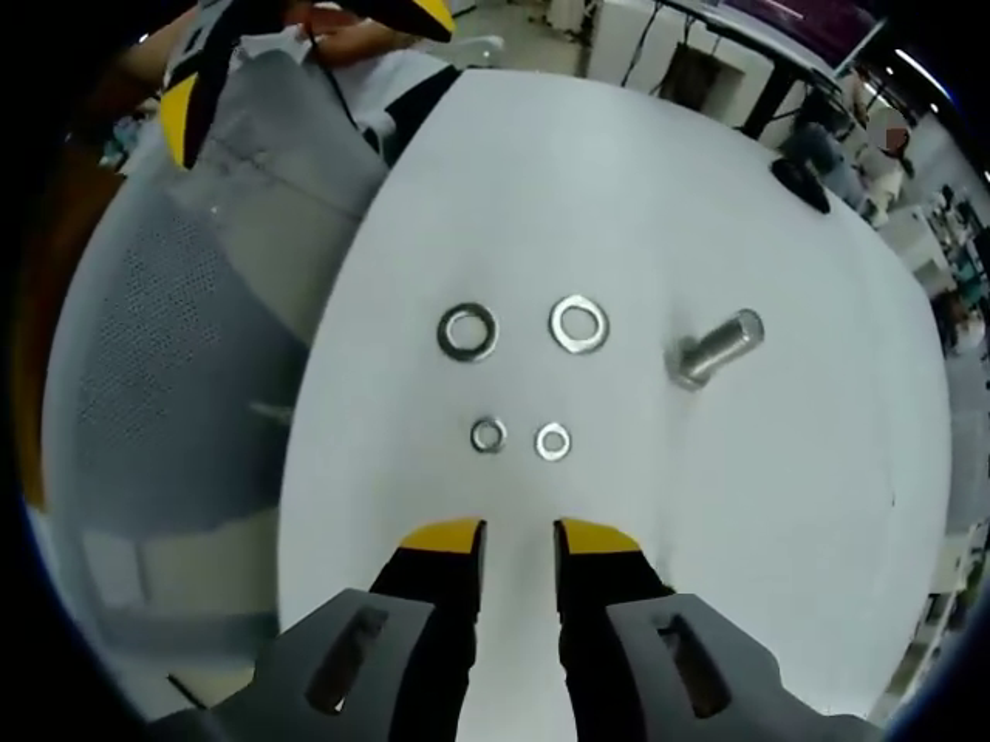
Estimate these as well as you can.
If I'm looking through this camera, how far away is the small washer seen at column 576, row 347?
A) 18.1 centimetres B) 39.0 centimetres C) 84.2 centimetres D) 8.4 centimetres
A)
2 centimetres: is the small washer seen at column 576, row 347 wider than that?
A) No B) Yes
B)
